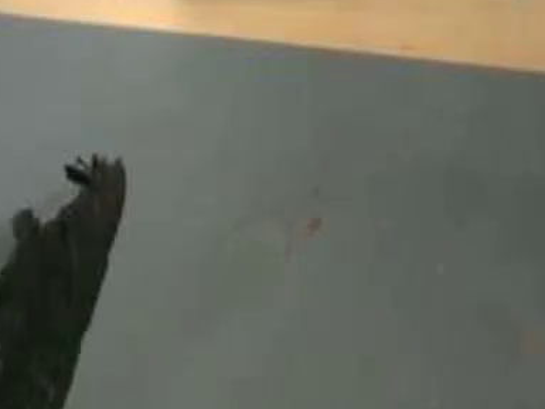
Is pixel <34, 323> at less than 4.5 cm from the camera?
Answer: no
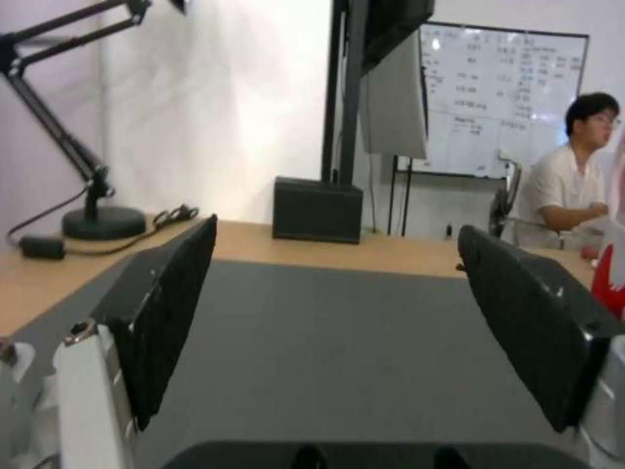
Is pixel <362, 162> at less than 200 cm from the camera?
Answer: no
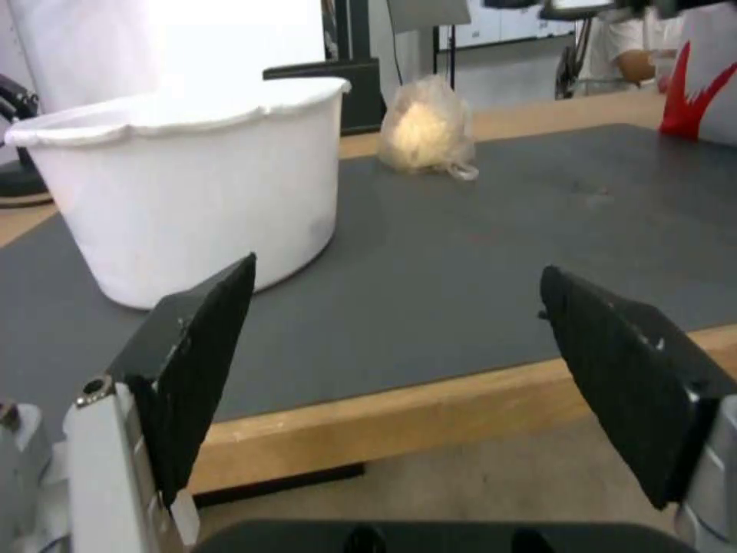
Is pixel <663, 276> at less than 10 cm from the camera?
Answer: no
